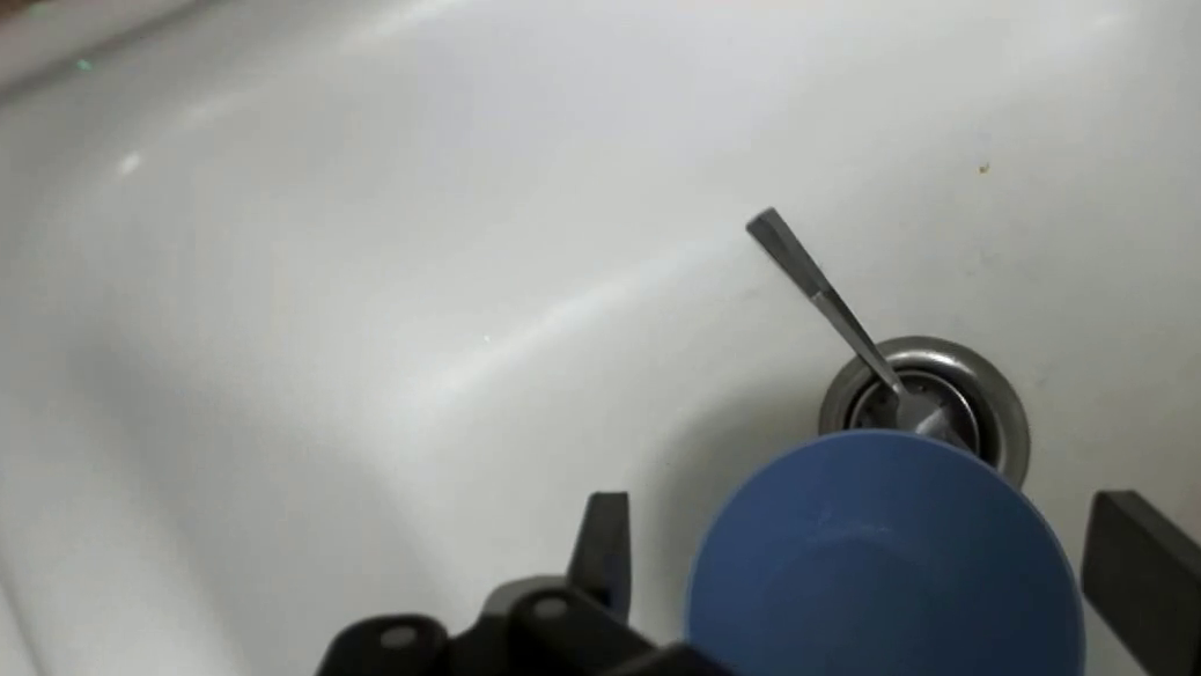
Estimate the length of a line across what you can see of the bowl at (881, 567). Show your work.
True size ≈ 16.2 cm
Opposite edges: (690, 582), (1067, 560)
Size in the image = √((1067 - 690)² + (582 - 560)²) = 378 px
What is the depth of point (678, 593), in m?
0.425
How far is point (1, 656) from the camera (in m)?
0.234
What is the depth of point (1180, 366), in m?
0.459
